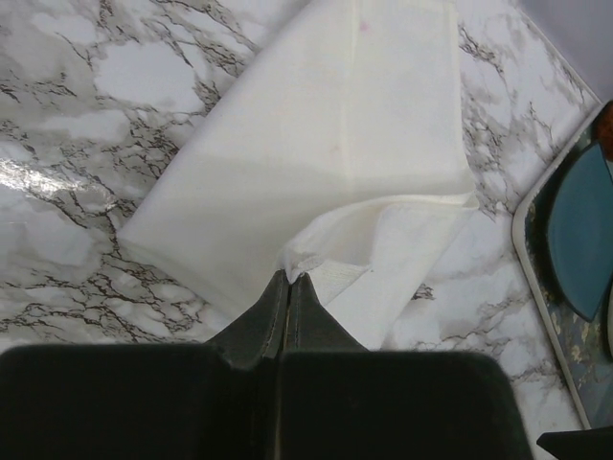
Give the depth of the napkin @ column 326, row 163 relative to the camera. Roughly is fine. 28 cm
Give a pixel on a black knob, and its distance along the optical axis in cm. I can't answer that: there isn't a black knob in the photo.
